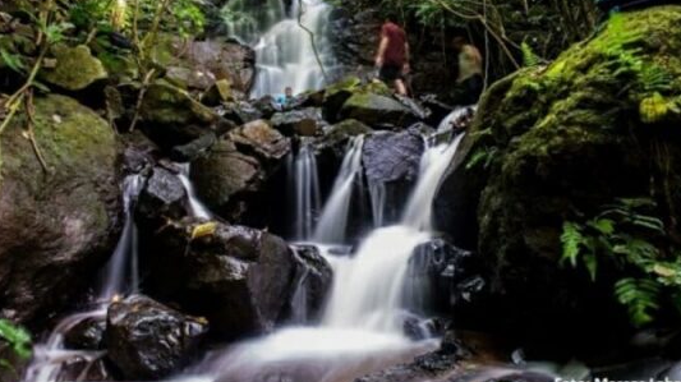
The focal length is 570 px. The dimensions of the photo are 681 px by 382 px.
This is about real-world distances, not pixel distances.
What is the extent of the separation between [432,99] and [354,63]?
3.11 metres

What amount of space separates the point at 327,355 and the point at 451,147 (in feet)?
10.5

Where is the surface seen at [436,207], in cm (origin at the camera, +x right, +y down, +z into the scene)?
(98, 17, 588)

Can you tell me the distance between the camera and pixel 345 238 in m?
6.97

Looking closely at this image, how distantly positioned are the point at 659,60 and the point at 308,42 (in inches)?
396

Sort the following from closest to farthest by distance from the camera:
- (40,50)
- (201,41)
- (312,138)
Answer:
(40,50), (312,138), (201,41)

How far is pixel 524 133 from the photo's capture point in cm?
428

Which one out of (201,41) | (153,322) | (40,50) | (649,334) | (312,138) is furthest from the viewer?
(201,41)

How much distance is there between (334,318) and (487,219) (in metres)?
1.91

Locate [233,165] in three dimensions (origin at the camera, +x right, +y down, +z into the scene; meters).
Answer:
(-1.26, -0.30, 6.73)

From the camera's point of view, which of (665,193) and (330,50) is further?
(330,50)

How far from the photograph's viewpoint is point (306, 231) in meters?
7.19

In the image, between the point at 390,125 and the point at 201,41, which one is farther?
the point at 201,41

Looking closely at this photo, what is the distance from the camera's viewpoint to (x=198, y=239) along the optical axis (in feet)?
17.1

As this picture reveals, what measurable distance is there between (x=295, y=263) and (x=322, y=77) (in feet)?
23.8

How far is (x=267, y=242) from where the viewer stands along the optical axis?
5.34 m

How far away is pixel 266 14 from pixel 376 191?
8648 millimetres

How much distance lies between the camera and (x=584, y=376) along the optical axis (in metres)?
3.57

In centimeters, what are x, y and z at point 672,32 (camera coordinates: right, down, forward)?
(219, -104, 379)

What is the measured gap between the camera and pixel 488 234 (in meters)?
4.51

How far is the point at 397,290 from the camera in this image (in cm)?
557

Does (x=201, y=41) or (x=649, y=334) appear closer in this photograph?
(x=649, y=334)

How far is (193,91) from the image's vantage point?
10368 millimetres
